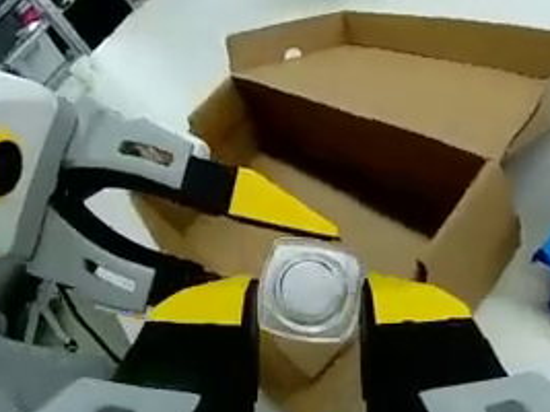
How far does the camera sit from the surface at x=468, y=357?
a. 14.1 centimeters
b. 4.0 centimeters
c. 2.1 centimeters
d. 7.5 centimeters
d
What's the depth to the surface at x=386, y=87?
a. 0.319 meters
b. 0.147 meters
a
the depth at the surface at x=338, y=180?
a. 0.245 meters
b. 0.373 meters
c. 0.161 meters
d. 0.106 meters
b
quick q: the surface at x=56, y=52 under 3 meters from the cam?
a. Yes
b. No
a
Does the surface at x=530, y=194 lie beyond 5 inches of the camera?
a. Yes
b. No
a
